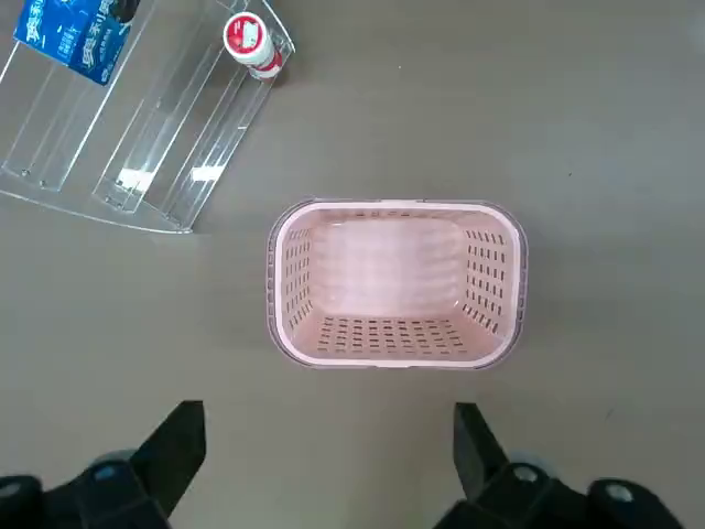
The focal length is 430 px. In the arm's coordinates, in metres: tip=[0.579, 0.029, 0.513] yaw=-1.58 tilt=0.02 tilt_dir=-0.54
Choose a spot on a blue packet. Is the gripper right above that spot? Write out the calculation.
Blue packet: pixel (82, 33)
Going straight down, the gripper lands at: (352, 266)
Offset right in the image ≈ -0.239 m
Offset up in the image ≈ 0.238 m
Image right, in the arm's axes = (cos(yaw), sin(yaw)) = (cos(-1.58), sin(-1.58)) = (-0.009, -1.000)
Image up, in the arm's axes = (-sin(yaw), cos(yaw)) = (1.000, -0.009)
Move = offset right × image right + offset up × image up = -0.239 × (-0.009, -1.000) + 0.238 × (1.000, -0.009) = (0.240, 0.237) m
Goal = tip + move = (0.579, 0.029) + (0.240, 0.237) = (0.819, 0.266) m
Distance to move = √(0.240² + 0.237²) = 0.337 m
Lined up (within 0.02 m)? 0.337 ≥ 0.02, so no
